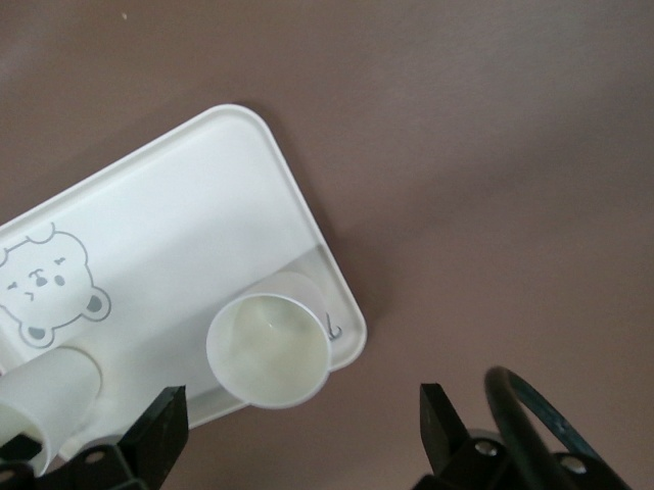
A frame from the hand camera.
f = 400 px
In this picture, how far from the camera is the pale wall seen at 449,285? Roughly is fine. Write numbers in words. not in this picture
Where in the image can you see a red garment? red garment not visible
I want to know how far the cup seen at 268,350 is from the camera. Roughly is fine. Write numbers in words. twelve inches
